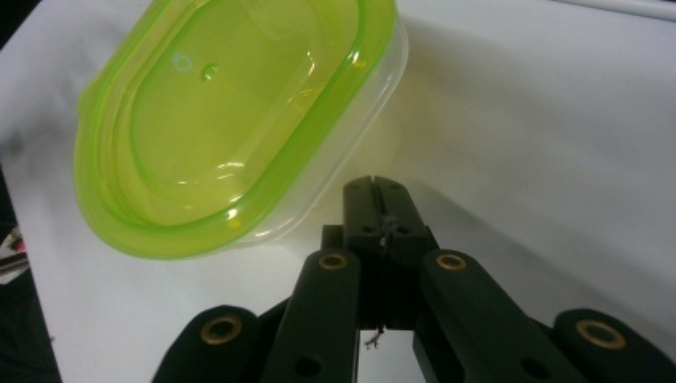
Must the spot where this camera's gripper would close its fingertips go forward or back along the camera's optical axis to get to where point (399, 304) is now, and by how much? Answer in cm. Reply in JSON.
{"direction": "back", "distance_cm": 3.3}

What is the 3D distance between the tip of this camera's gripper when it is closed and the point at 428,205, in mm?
23

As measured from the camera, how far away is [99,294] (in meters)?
0.177

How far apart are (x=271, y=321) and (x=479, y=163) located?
0.279 ft

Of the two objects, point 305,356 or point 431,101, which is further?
point 431,101

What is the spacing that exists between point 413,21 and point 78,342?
0.722 ft

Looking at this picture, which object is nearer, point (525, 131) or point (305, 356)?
point (305, 356)

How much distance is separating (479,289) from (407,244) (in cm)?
1.8

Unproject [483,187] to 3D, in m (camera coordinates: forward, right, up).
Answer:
(0.111, 0.047, 0.001)

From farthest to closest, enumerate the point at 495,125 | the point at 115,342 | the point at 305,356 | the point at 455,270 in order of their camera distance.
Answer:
1. the point at 115,342
2. the point at 495,125
3. the point at 455,270
4. the point at 305,356

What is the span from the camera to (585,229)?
9.5 centimetres

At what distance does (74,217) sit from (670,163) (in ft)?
0.919

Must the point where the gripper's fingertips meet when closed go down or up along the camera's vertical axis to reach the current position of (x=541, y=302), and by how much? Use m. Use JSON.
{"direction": "down", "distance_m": 0.024}

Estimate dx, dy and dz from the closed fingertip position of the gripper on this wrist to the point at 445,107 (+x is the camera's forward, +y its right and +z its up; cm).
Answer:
(1.5, 3.1, 3.7)

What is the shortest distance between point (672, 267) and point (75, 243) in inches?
10.40

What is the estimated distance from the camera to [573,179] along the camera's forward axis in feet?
0.330

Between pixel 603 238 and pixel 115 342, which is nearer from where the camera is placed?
pixel 603 238

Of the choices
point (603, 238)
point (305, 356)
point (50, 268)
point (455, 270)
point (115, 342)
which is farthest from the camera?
point (50, 268)

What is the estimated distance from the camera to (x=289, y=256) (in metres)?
0.127

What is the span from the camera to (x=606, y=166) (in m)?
0.098

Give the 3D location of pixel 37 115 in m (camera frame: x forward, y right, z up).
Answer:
(0.295, -0.257, 0.065)

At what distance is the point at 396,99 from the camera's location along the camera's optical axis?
5.40 inches

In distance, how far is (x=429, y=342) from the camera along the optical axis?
7.0 cm

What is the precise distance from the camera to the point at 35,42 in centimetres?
36.3

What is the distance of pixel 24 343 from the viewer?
27.6cm

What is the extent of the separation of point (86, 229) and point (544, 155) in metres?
0.235

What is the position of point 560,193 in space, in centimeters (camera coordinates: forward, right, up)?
(10.1, 6.5, -0.1)
